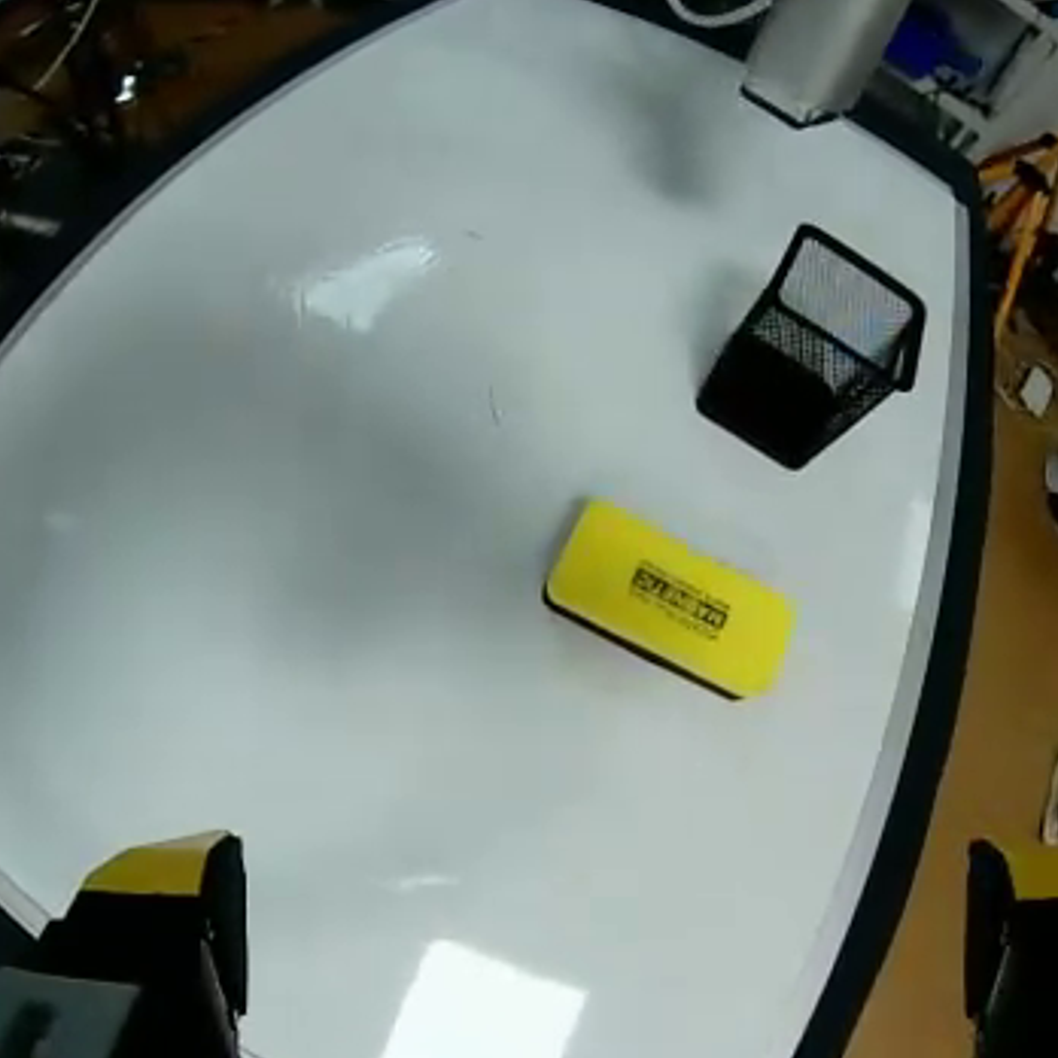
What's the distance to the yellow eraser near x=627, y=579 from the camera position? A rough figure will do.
Close to 0.27m.
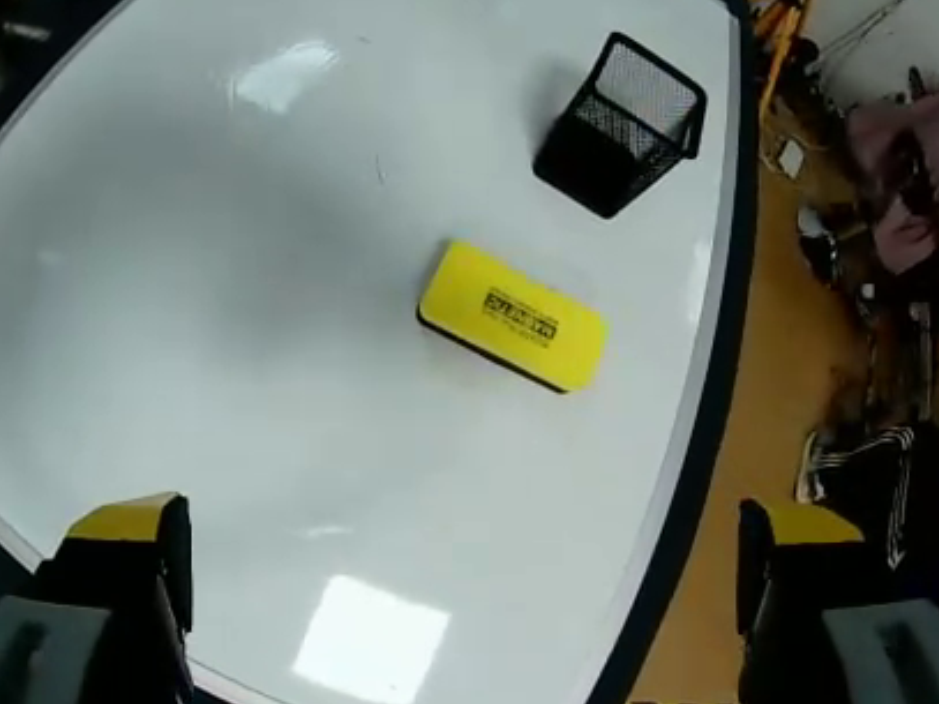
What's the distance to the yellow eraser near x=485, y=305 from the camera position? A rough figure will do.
Close to 0.27m.
